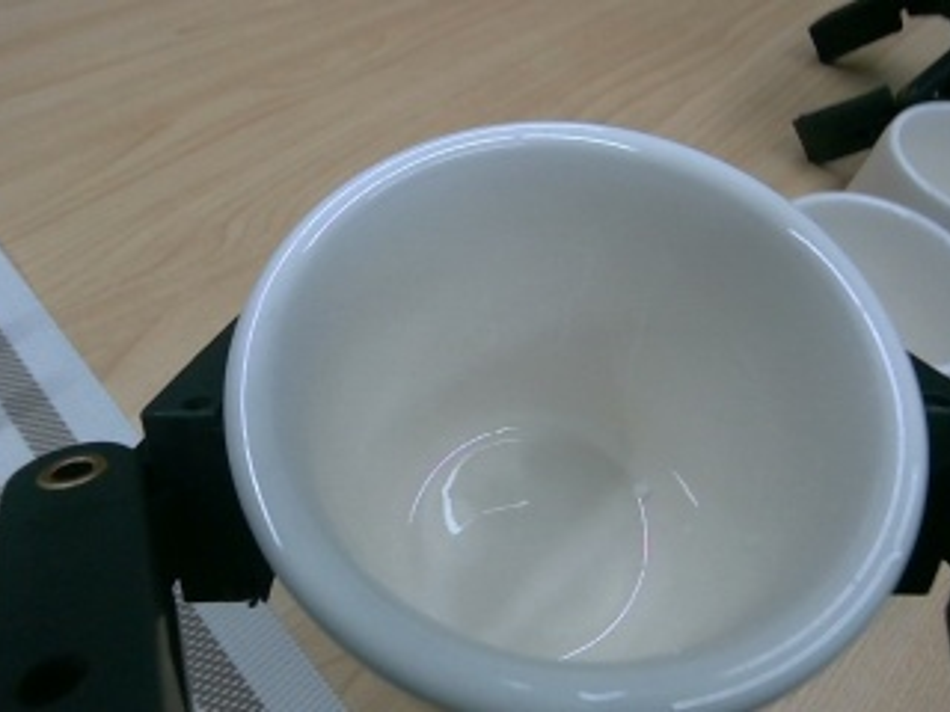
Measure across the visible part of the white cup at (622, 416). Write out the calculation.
Actual span ~ 7.8 cm
Edges: (224, 416), (924, 416)
Apparent span = 924 - 224 = 700 px
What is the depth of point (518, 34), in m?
0.35
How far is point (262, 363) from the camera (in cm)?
7.4
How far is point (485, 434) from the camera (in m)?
0.12
